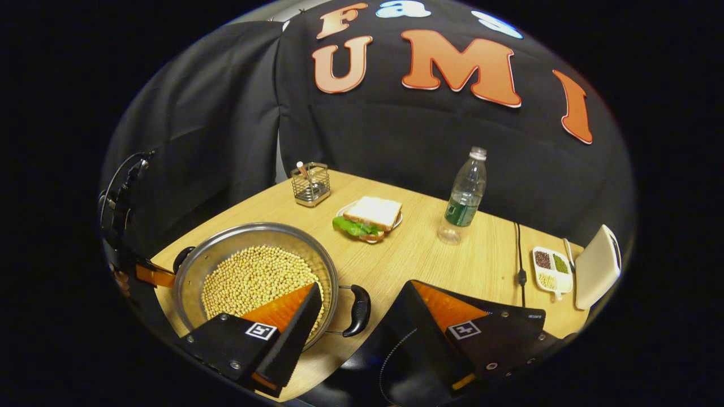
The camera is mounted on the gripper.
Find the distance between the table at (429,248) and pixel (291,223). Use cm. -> around 33 centimetres
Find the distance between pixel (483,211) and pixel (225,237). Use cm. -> around 70 centimetres
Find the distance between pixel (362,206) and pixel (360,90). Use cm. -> around 46 centimetres
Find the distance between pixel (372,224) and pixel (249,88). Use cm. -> around 82 centimetres
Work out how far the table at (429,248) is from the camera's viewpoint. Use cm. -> around 36 centimetres
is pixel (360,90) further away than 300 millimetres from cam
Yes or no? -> yes
